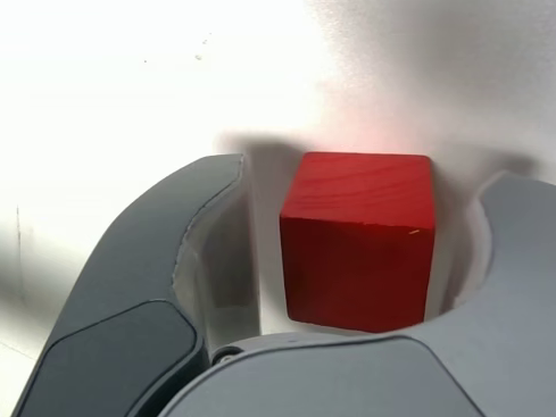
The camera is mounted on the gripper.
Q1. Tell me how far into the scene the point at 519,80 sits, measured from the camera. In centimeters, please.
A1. From the lens, the point at 519,80 is about 12.6 cm away.

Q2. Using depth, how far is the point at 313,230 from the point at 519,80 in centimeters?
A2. Taking depth into account, the point at 313,230 and the point at 519,80 are 7.0 cm apart.

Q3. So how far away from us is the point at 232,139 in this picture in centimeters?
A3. The depth at the point at 232,139 is 15.7 cm.

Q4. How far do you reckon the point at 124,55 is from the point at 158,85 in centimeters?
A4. distance from the point at 124,55 to the point at 158,85 is roughly 1.5 cm

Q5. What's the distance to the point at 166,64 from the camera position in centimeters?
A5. The range from the camera to the point at 166,64 is 14.7 cm.

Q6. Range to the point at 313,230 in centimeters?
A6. The camera sees the point at 313,230 at a depth of 11.9 cm.

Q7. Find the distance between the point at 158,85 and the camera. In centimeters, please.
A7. The point at 158,85 lies at roughly 15.2 cm from the camera.

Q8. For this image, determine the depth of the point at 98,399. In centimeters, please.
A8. The point at 98,399 sits 6.1 cm from the camera.

